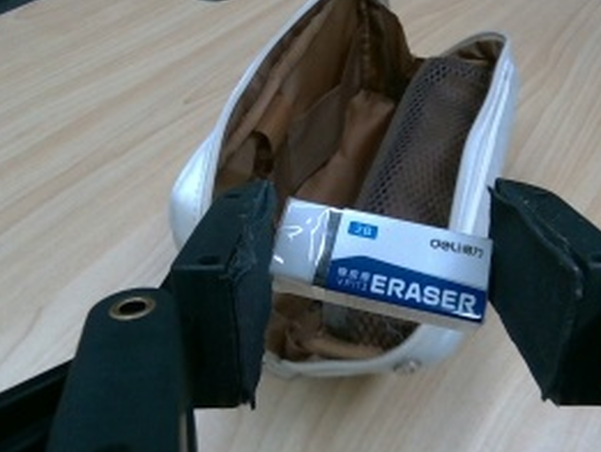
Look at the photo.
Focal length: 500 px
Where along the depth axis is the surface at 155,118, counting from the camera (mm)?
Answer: 348
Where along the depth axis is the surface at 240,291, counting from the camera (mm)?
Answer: 79
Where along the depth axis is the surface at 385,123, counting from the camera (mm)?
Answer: 342
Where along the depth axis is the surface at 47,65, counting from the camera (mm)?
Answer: 380
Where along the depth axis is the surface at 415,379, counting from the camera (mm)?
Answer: 239
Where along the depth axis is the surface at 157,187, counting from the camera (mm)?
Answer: 310
